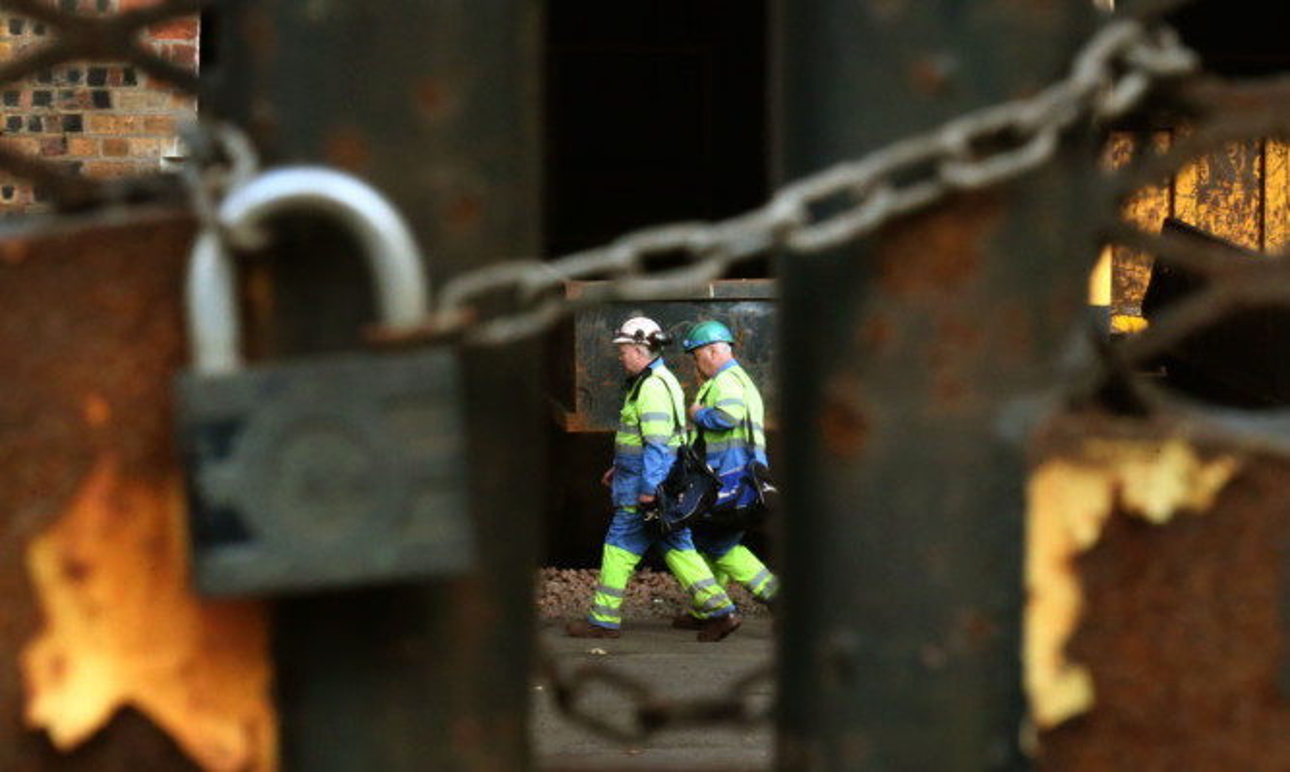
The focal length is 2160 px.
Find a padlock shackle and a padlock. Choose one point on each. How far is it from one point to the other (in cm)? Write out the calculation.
Padlock shackle: pixel (300, 198), depth ≈ 50.9 cm
Padlock: pixel (320, 420), depth ≈ 50.4 cm
Gap across the image ≈ 5.3 cm
Depth gap = 50.9 − 50.4 = 0.5 cm
Total distance = √(gap across the image² + depth gap²) = √(5.3² + 0.5²) = 5.3 cm
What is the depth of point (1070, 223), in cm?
53.9
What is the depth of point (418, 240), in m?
0.523
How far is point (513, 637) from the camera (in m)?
0.541
